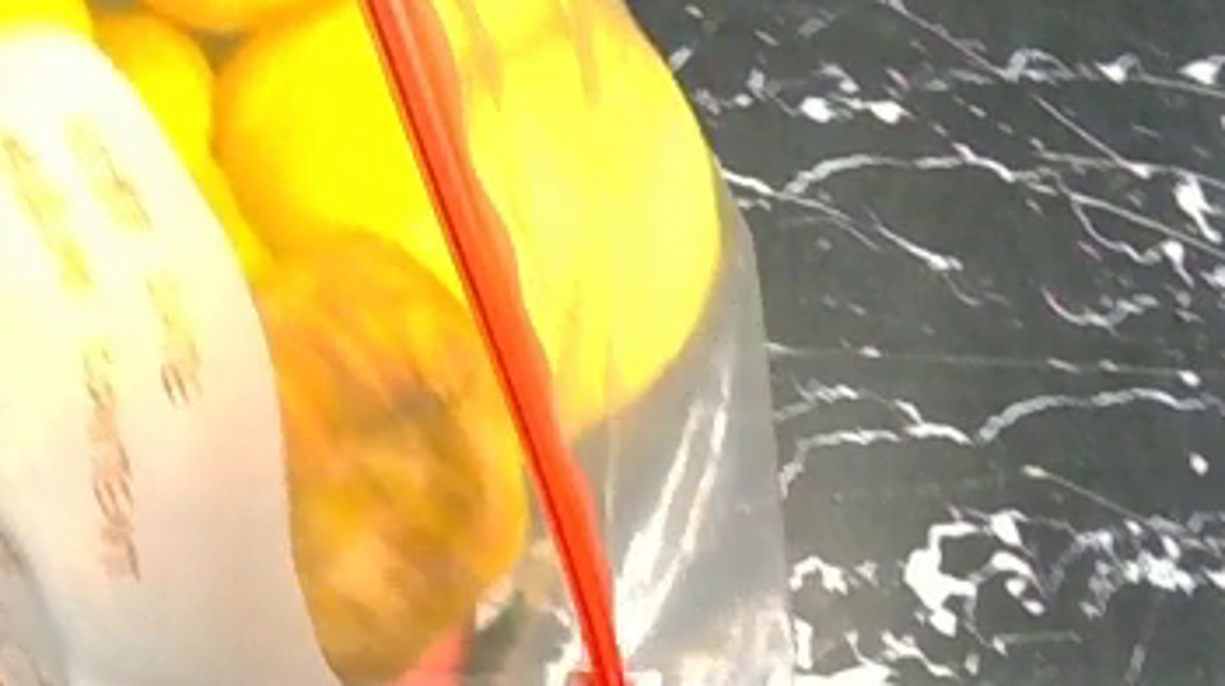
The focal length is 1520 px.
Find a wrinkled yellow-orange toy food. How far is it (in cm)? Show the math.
Position in the image: (407, 477)
Opposite edges: (353, 239), (434, 640)
Apparent size = √((434 − 353)² + (640 − 239)²) = 409 px
Actual size ≈ 4.3 cm
Distance = focal length × actual size ÷ apparent size = 1520 × 4.3 ÷ 409 = 16.0 cm
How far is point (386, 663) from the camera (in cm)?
16.2
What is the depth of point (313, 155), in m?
0.16
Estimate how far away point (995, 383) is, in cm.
44.3
